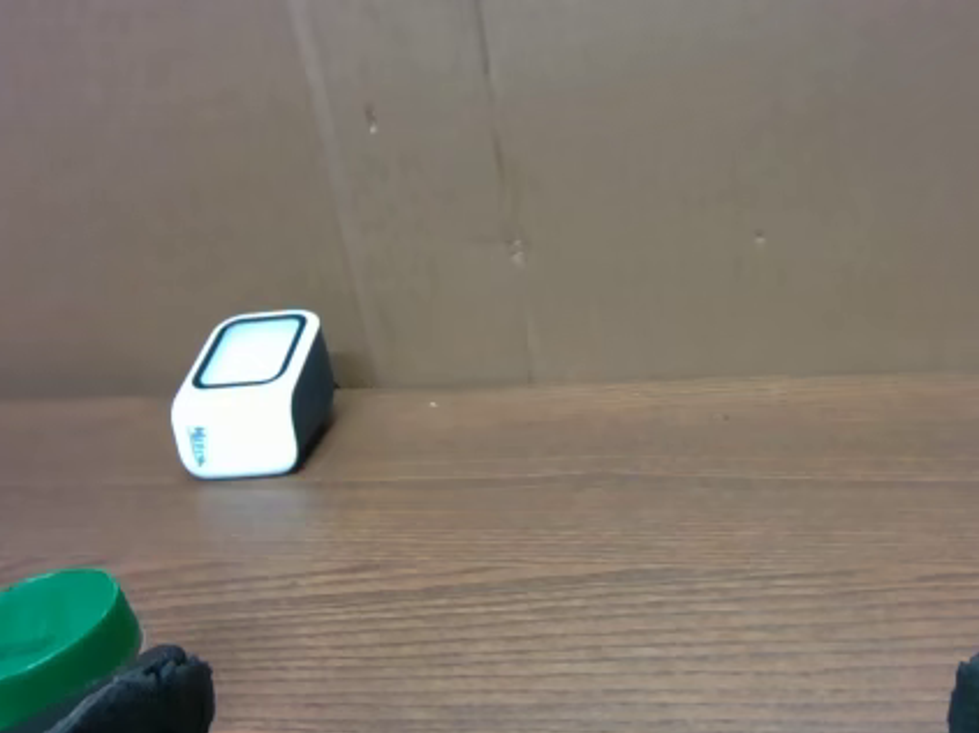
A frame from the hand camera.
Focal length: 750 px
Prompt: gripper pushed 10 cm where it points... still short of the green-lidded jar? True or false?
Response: True

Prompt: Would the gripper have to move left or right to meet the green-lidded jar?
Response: Left

